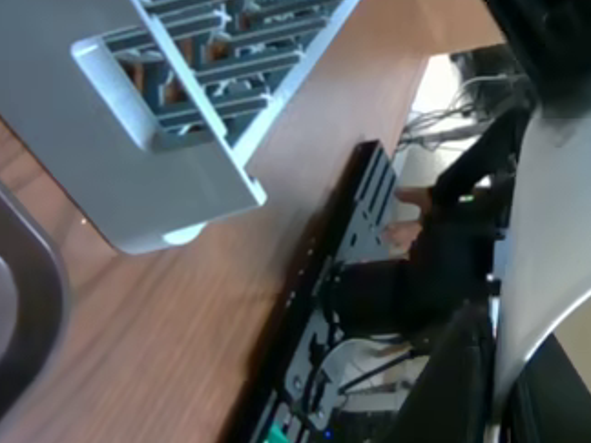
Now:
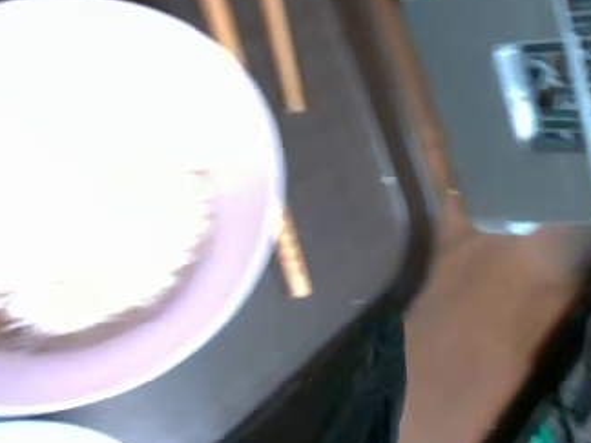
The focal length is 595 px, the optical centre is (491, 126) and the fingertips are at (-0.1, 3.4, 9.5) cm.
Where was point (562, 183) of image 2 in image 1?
[198, 178]
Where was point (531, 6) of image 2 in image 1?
out of view
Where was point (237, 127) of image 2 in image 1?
out of view
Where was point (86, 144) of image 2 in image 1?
out of view
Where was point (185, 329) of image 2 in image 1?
out of view
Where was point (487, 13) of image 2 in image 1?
[40, 7]
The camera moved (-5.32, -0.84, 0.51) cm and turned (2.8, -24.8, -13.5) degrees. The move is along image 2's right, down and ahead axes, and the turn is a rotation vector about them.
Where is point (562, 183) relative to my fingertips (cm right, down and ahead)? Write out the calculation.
In image 1: (198, 178)
Lens distortion: small
With the camera's turn undone = (198, 178) rotated by (-2.8, 24.8, 13.5) degrees = (467, 166)
Parallax in x = 467 - 562 = -95 px
Pixels from centre = 467 - 491 = -24 px
Depth = (focal length * move right - pixels from centre * move ahead) / parallax = (595 * (-5.32) - (-24) * 0.51) / (-95) = (-3165.4 - (-12.24)) / (-95) = -3153.16 / (-95) = 33.2 cm
Right of the camera = (x - centre x) * depth / focal length = (562 - 491) * 33.2 / 595 = 4.0 cm
Down from the camera = (y - centre y) * depth / focal length = (183 - 126) * 33.2 / 595 = 3.2 cm
From the fingertips = (right, down, depth) - fingertips = (4.0, 3.2, 33.2) - (-0.1, 3.4, 9.5) = (4.1, -0.2, 23.7) cm
Is that point where the fingertips would close? no
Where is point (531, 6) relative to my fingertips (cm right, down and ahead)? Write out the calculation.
In image 1: out of view, so can't triangulate
Estimated depth: about 28.5 cm
Right of the camera = (x - centre x) * depth / focal length = (531 - 491) * 28.5 / 595 = 1.9 cm
Down from the camera = (y - centre y) * depth / focal length = (6 - 126) * 28.5 / 595 = -5.7 cm
From the fingertips = (right, down, depth) - fingertips = (1.9, -5.7, 28.5) - (-0.1, 3.4, 9.5) = (2.0, -9.1, 19.0) cm
Is that point where the fingertips would close? no
